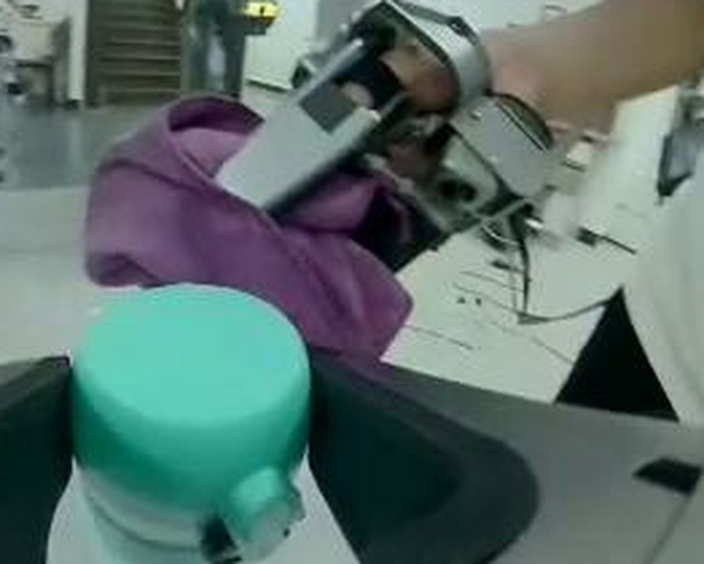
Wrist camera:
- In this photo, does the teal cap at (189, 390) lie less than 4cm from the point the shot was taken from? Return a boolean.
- false
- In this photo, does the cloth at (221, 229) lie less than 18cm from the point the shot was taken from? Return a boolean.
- true
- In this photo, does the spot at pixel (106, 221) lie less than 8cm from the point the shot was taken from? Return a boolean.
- false
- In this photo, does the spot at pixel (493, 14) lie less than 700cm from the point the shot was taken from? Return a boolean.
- true
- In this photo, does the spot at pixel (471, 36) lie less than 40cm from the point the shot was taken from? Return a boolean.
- true
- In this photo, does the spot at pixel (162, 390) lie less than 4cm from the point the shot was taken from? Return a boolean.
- false
